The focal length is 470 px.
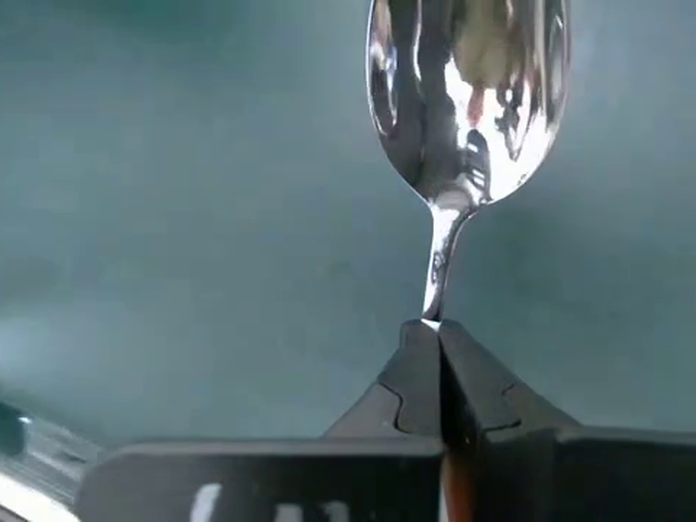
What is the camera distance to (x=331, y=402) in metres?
0.20

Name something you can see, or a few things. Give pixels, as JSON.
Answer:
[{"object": "spoon", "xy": [469, 89]}]

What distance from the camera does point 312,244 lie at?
0.20 m

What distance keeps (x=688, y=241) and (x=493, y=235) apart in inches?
2.54

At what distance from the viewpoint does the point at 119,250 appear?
9.15 inches

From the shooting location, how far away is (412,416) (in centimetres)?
6.3

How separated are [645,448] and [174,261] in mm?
215

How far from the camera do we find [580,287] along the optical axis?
16.3 cm

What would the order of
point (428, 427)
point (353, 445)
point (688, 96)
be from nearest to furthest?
point (353, 445)
point (428, 427)
point (688, 96)

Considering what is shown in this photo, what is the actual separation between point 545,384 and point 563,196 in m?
0.07

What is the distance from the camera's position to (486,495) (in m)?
0.06

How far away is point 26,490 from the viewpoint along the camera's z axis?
275 mm

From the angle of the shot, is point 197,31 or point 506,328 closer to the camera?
point 506,328

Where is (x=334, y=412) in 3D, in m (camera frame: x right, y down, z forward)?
(-0.006, 0.066, 0.204)

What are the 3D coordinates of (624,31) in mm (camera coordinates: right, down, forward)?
(92, -76, 148)

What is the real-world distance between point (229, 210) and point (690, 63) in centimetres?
18.0

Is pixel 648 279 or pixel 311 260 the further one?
pixel 311 260

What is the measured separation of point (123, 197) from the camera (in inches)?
8.96
